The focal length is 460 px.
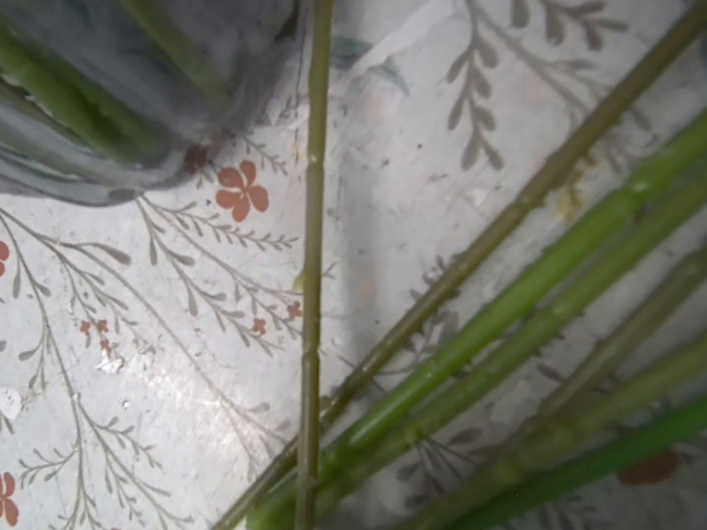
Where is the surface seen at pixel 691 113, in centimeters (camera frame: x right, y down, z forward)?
(6.0, -2.5, 10.1)

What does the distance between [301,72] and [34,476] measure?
0.136m

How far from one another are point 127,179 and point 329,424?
6.9 centimetres

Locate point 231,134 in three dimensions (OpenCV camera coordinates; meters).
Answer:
(-0.032, -0.031, 0.116)

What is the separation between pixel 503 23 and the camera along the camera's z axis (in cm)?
10.7

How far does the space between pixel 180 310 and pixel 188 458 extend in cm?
3.8

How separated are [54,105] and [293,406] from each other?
7.8 cm

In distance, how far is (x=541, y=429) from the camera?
4.00 inches

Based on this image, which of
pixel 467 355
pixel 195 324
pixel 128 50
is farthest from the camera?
pixel 195 324

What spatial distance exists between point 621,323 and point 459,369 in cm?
3.1

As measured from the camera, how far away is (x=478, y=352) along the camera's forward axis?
97 millimetres

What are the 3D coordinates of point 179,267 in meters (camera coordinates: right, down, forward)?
(-0.047, 0.001, 0.118)

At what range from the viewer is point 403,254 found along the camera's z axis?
0.109 metres

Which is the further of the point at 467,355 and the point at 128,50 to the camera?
the point at 467,355

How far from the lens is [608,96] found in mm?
102

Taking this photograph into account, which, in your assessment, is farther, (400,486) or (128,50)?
(400,486)

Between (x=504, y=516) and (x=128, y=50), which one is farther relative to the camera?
(x=504, y=516)

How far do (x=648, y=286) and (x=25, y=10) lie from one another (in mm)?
112

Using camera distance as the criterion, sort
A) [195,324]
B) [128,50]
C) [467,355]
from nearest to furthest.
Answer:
[128,50] → [467,355] → [195,324]

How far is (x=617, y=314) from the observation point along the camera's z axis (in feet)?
0.332

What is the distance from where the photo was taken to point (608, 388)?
0.100 metres

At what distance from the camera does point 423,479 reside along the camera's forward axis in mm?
106

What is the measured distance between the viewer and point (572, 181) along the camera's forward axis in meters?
0.103
